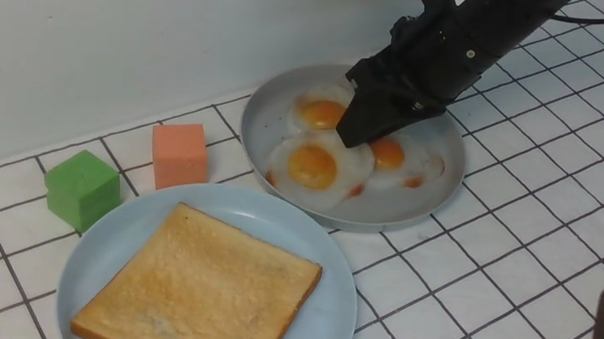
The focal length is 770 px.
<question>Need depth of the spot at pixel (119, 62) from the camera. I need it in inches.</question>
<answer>around 23.3 in</answer>
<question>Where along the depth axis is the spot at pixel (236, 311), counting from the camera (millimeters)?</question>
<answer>around 499 mm</answer>
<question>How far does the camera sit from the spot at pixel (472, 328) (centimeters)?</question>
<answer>around 54.2 cm</answer>
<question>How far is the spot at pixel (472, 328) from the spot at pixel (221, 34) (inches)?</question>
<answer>around 11.8 in</answer>
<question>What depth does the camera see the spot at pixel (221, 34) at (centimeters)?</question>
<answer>around 62.8 cm</answer>
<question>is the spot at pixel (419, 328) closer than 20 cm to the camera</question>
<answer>no</answer>
